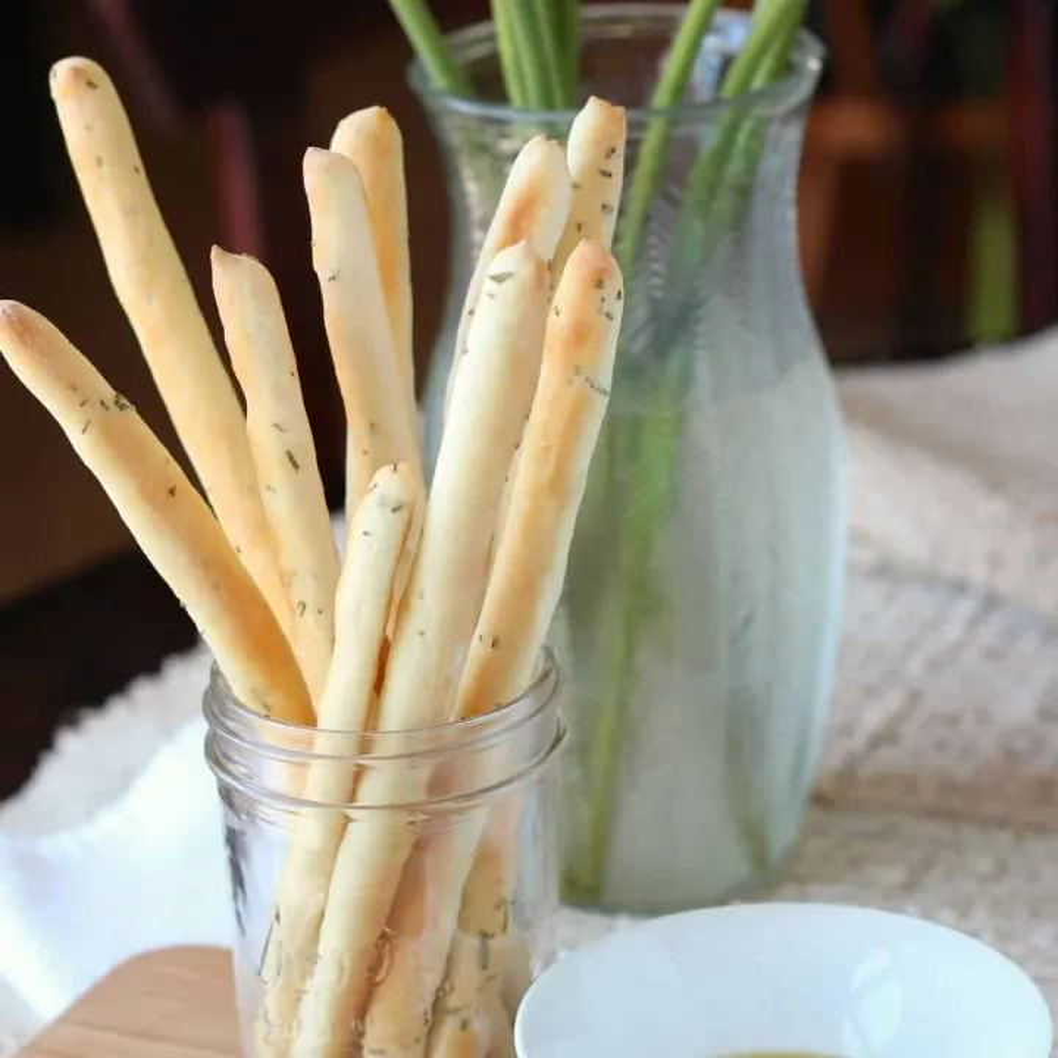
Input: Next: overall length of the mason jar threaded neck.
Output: 7.1 cm
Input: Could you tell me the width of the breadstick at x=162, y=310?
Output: 1.3 cm
